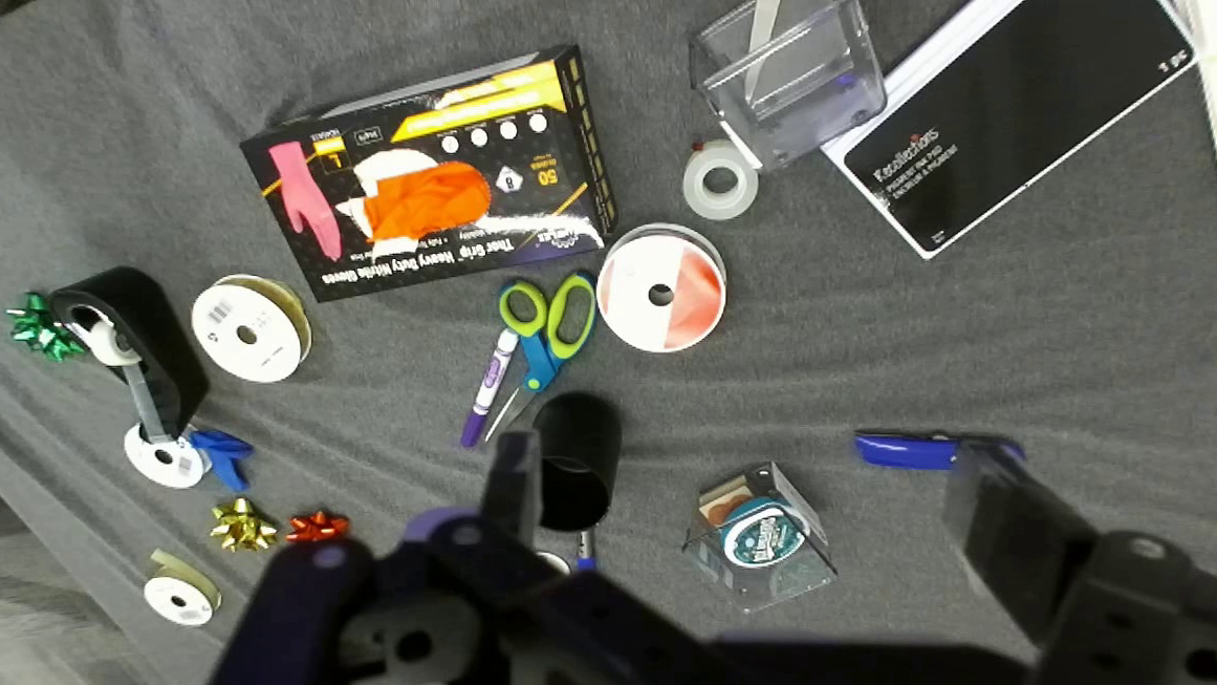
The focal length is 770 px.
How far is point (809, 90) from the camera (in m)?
0.46
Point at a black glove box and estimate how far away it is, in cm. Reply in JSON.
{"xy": [418, 190], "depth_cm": 54.8}
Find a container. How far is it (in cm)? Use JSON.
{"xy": [811, 94], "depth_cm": 45.9}
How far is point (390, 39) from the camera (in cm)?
55.4
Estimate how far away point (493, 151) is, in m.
0.53
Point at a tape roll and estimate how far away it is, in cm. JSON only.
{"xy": [721, 208], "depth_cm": 57.1}
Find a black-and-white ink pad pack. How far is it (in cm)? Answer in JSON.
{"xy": [1028, 116], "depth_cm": 50.8}
